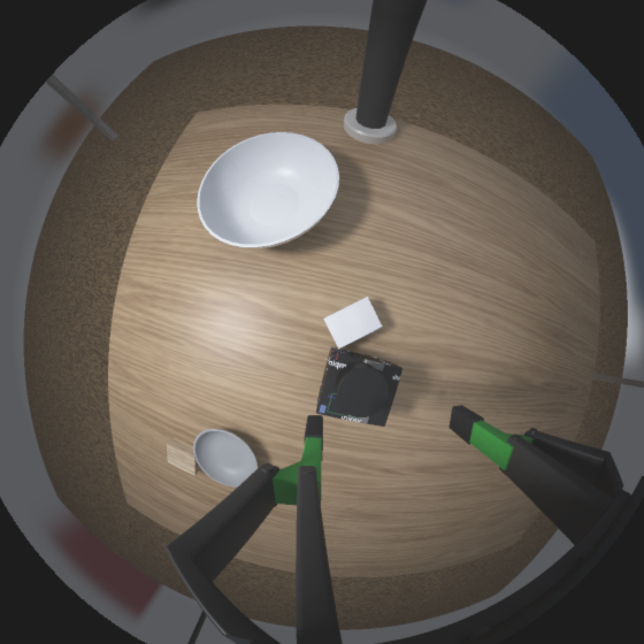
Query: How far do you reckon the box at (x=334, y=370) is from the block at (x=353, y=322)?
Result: Roughly 2.4 inches
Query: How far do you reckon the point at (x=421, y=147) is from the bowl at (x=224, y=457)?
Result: Roughly 23.3 inches
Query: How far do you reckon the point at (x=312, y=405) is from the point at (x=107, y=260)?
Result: Roughly 79.6 inches
